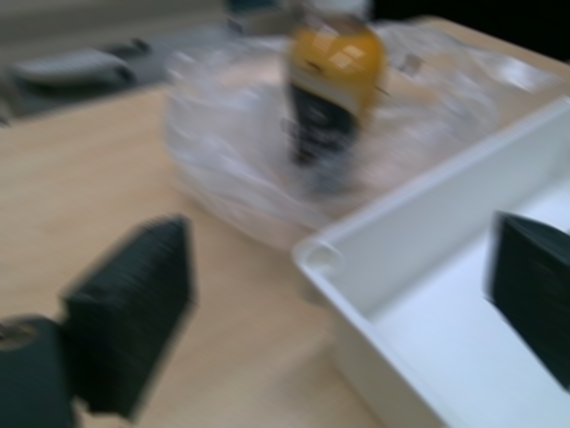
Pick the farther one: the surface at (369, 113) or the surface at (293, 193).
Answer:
surface at (369, 113)
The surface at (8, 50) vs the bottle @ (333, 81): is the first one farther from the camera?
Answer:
yes
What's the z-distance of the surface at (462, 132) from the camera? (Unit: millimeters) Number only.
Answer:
225
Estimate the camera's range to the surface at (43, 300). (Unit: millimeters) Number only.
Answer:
253
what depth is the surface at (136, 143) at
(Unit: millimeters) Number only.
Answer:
380
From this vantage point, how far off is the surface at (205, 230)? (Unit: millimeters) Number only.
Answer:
295
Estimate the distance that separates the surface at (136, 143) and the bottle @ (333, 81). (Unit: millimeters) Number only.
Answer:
242
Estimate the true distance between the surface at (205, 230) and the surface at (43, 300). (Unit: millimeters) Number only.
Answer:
112
